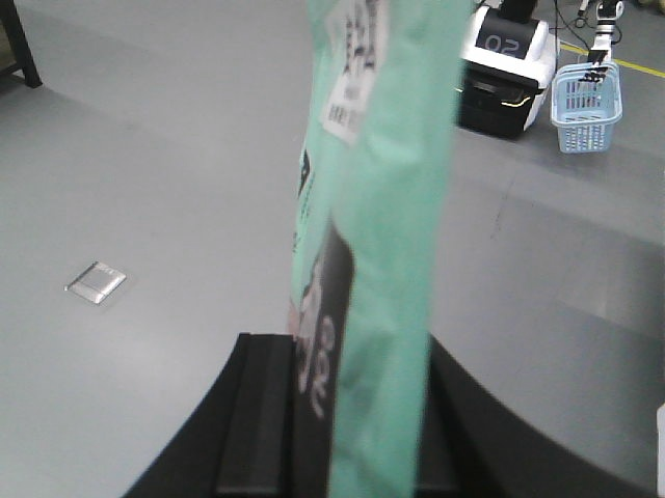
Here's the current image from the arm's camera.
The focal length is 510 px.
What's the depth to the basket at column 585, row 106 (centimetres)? 202.7 centimetres.
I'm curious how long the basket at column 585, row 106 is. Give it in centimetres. 31.8 centimetres.
